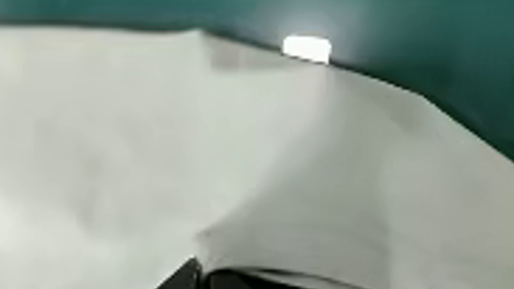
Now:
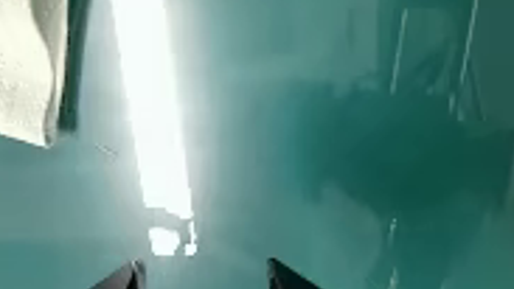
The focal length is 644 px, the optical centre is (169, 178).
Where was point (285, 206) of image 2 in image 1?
out of view
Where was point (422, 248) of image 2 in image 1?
out of view
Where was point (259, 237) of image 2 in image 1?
out of view
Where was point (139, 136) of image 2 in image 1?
out of view
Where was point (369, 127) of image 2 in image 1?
out of view
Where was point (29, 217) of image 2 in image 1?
out of view
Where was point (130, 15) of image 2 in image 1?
out of view
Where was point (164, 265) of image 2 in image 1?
out of view
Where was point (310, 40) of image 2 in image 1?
out of view
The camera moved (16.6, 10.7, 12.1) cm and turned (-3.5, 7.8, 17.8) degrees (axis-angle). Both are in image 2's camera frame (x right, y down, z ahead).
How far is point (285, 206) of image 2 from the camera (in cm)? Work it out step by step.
Same point in image 1: out of view, so can't triangulate
Estimated depth ≈ 21.2 cm
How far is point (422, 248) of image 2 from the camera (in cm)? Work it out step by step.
Same point in image 1: out of view, so can't triangulate
Estimated depth ≈ 20.3 cm
